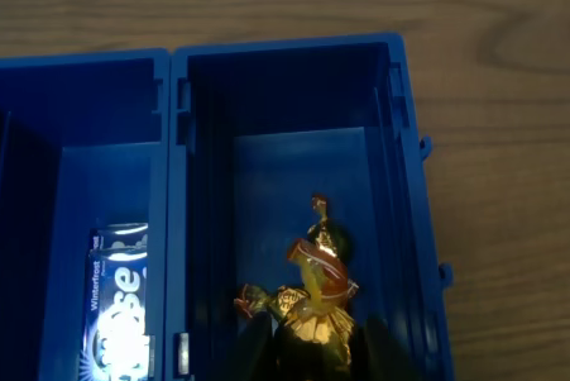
The along-axis distance from the fingertips to the blue-and-white pack at column 115, row 301 works out to 5.9 cm.
The side of the gripper that the blue-and-white pack at column 115, row 301 is on is the left.
